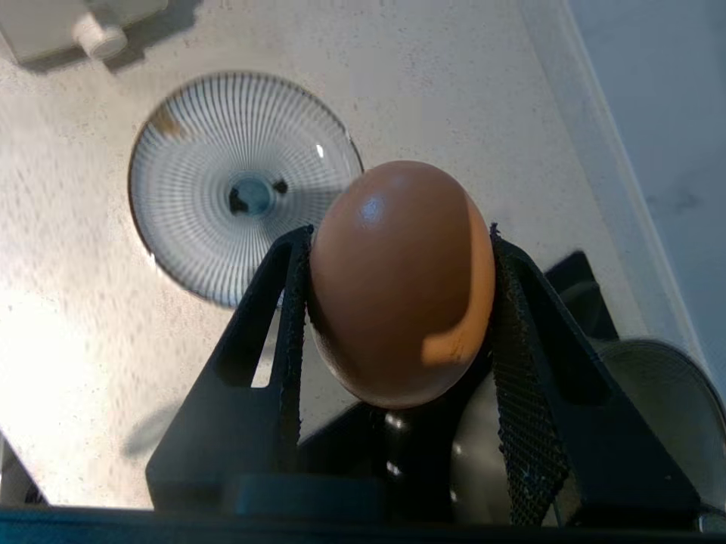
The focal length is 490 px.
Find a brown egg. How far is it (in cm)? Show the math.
Pixel: (401, 259)
Edges: (312, 283), (494, 286)
Size in the image = sqrt((494 - 312)^2 + (286 - 283)^2) = 182 px
Physical size: about 4.0 cm
Depth = focal length * physical size / size in the image = 490 * 4.0 / 182 = 10.8 cm
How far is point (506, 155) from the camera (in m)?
0.51
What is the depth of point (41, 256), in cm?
34.1
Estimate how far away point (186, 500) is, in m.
0.07
